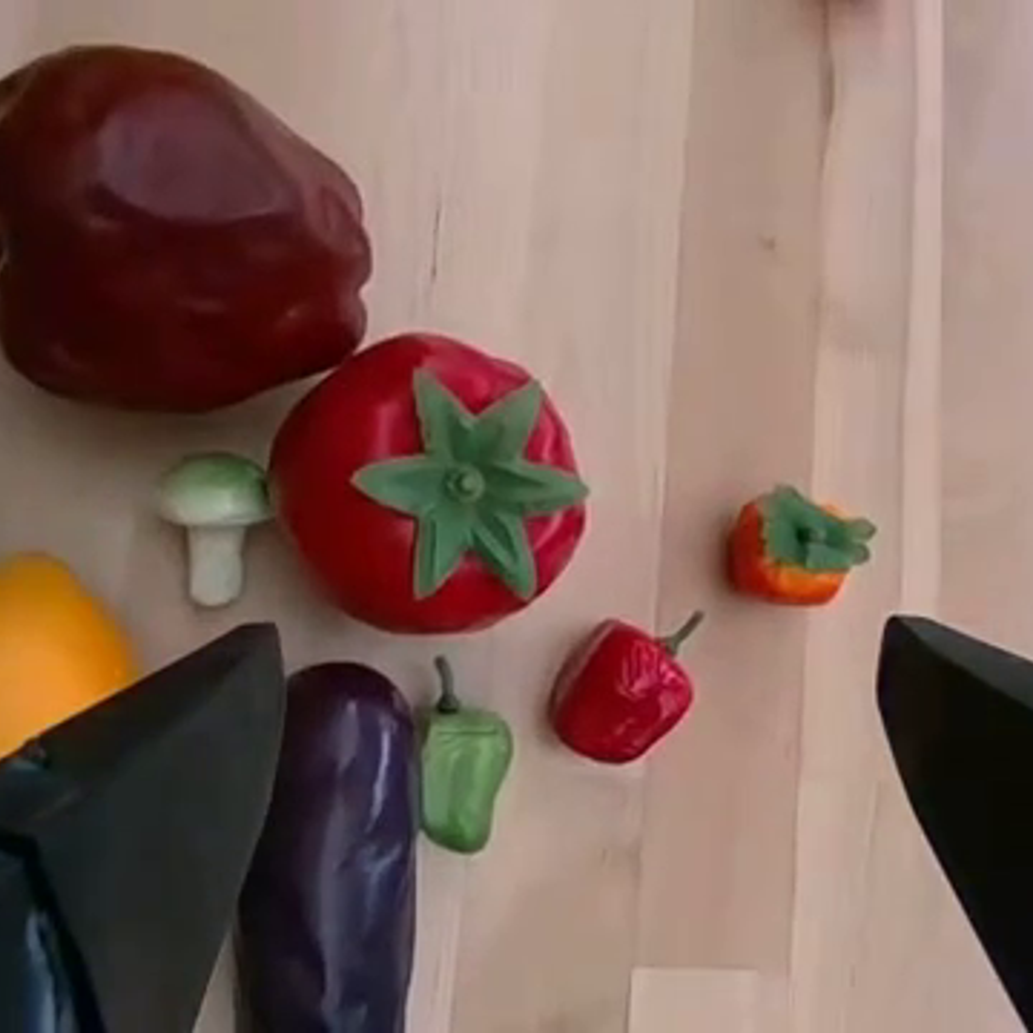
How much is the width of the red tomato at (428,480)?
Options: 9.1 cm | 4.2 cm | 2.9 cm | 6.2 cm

6.2 cm

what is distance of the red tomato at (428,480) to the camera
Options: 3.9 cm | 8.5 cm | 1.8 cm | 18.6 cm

18.6 cm

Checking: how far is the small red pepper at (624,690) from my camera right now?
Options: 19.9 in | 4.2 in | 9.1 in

9.1 in

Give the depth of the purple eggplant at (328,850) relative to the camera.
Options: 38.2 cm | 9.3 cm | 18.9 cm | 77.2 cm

18.9 cm

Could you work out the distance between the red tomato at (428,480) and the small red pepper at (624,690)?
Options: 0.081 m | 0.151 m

0.081 m

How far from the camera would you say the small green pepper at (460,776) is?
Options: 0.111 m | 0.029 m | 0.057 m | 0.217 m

0.217 m

